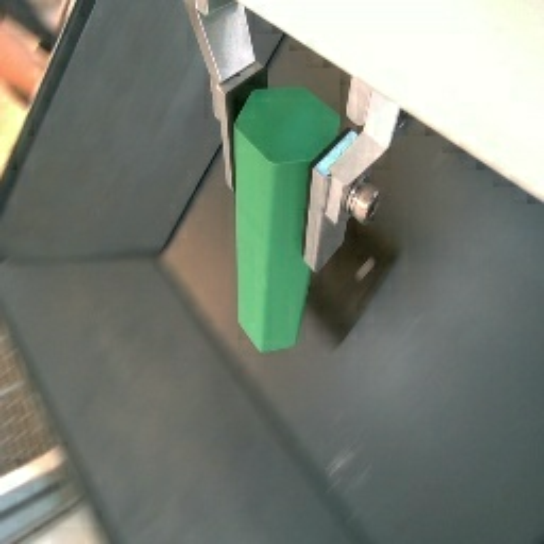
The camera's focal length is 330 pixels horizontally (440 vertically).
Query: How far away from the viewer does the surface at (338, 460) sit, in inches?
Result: 16.3 in
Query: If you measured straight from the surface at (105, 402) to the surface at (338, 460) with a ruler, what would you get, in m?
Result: 0.299 m
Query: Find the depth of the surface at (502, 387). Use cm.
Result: 35.4 cm
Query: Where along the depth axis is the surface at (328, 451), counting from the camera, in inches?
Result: 16.6 in
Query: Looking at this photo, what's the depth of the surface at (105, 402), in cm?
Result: 41.5 cm
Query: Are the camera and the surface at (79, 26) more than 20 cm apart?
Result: Yes
